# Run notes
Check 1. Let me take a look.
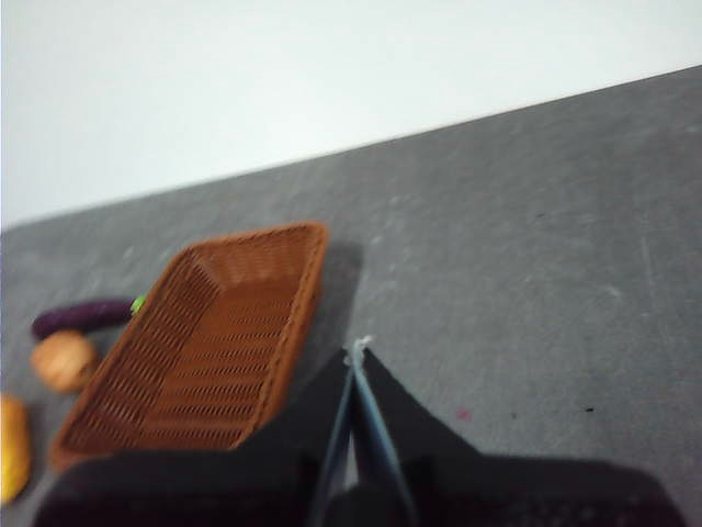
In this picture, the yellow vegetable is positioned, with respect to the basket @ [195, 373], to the left.
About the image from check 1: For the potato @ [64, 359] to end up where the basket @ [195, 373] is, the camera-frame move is 13.9 centimeters right, 1.1 centimeters down and 1.5 centimeters back.
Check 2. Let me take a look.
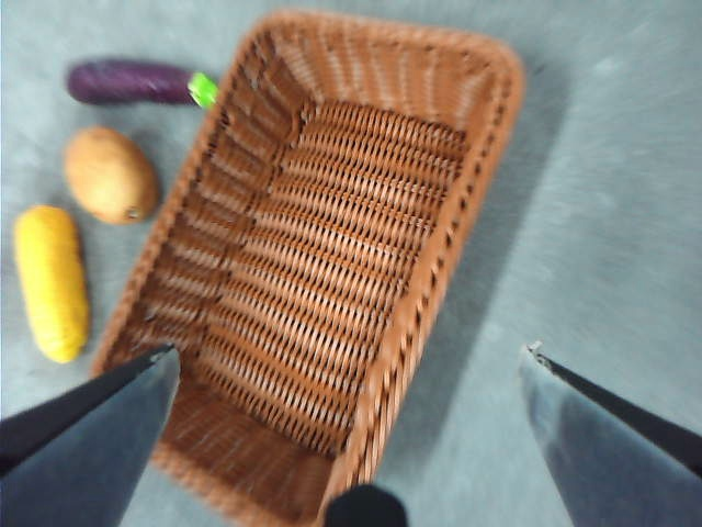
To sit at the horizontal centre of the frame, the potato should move right.
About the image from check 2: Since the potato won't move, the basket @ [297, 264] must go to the left in the image to meet it.
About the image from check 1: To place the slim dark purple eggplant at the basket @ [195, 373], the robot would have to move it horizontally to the right in the image.
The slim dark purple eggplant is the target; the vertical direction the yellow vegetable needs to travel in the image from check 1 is up.
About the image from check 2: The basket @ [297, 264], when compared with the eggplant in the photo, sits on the right.
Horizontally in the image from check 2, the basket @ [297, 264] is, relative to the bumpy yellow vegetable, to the right.
